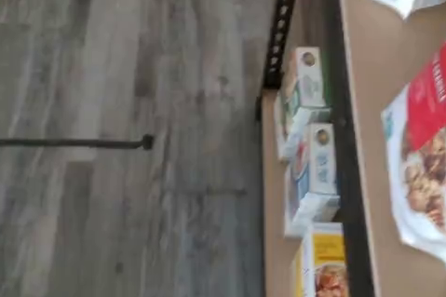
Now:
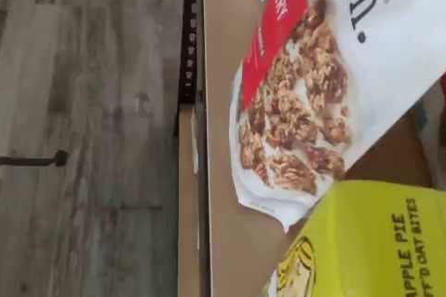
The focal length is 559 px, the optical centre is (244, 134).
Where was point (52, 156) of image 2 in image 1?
[140, 140]
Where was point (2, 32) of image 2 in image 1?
[87, 14]
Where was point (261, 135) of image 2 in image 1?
[440, 183]
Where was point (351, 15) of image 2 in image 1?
out of view
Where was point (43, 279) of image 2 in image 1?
[136, 259]
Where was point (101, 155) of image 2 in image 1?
[186, 139]
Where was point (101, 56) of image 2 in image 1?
[182, 38]
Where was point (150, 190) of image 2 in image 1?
[234, 174]
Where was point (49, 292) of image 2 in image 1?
[143, 272]
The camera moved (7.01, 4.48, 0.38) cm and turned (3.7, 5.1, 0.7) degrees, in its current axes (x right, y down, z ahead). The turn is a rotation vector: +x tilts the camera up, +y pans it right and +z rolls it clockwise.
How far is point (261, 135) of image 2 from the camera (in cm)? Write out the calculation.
In image 1: (440, 183)
Lens distortion: small
With the camera's turn undone = (440, 183) rotated by (-3.7, -5.1, -0.7) degrees = (388, 216)
Parallax in x = 388 − 261 = 127 px
Pixels from centre = 388 − 244 = 144 px
Depth = (focal length × move right − pixels from centre × move ahead) ÷ parallax = (559 × 7.01 − 144 × 0.38) ÷ 127 = (3918.59 − 54.72) ÷ 127 = 3863.87 ÷ 127 = 30.4 cm
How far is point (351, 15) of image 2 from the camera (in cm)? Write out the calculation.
In image 1: out of view, so can't triangulate
Estimated depth ≈ 23.4 cm
